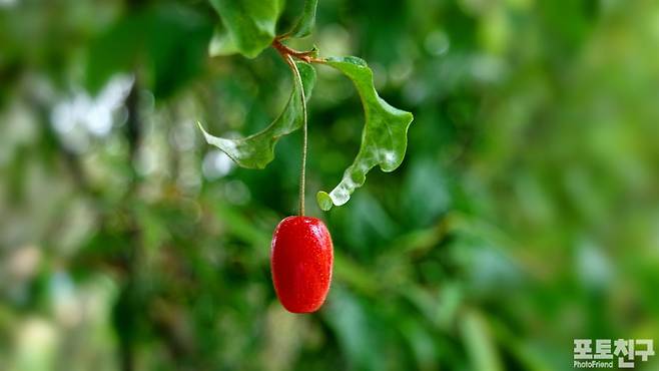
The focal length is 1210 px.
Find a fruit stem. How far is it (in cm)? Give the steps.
Location: (304, 130)
Endpoints: (288, 54), (302, 215)
Apparent size = sqrt((302 - 288)^2 + (215 - 54)^2) = 162 px
Real size: about 2.7 cm
Depth = focal length * real size / apparent size = 1210 * 2.7 / 162 = 20.2 cm
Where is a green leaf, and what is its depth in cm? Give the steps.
Location: (373, 135)
Endpoints: (347, 202), (367, 65)
Apparent size = sqrt((367 - 347)^2 + (202 - 65)^2) = 138 px
Real size: about 2.2 cm
Depth = focal length * real size / apparent size = 1210 * 2.2 / 138 = 19.3 cm
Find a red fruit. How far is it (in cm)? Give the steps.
Location: (301, 263)
Endpoints: (301, 217), (301, 312)
Apparent size = 312 - 217 = 95 px
Real size: about 1.6 cm
Depth = focal length * real size / apparent size = 1210 * 1.6 / 95 = 20.4 cm
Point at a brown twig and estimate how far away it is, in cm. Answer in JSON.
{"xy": [295, 52], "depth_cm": 19.4}
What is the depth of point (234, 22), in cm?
19.4
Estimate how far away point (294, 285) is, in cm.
20.1
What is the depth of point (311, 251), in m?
0.204
